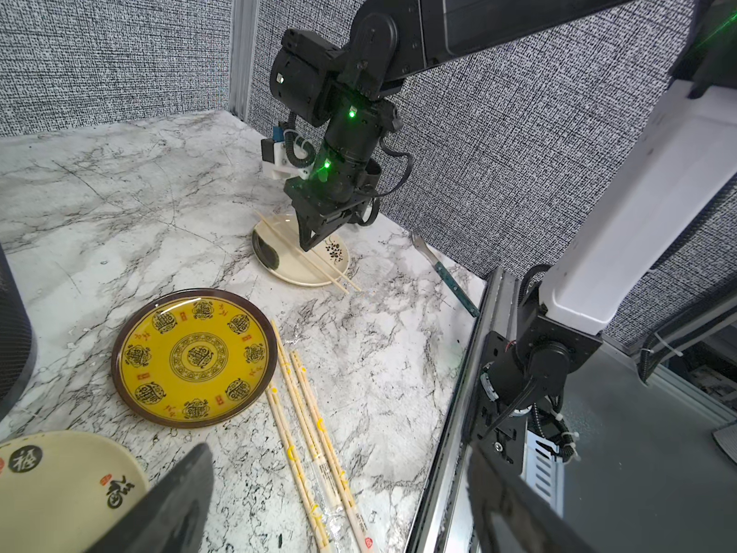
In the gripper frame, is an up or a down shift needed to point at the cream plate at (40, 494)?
down
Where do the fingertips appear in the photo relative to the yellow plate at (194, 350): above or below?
below
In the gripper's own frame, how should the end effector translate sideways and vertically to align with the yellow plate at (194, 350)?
left 0.142 meters, down 0.111 meters
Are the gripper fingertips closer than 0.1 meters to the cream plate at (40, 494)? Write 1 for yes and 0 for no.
0
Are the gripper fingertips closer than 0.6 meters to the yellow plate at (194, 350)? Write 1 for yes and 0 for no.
1
